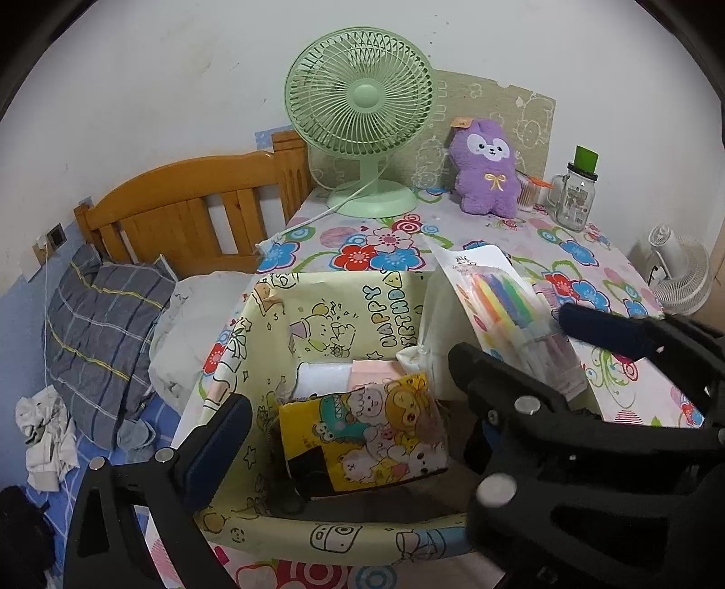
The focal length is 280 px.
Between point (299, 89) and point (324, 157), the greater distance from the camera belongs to point (324, 157).
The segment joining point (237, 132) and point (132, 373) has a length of 63.0 centimetres.
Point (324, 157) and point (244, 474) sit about 61.9 centimetres from each other.
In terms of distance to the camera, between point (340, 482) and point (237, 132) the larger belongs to point (237, 132).
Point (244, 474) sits 11.9 centimetres from the camera.
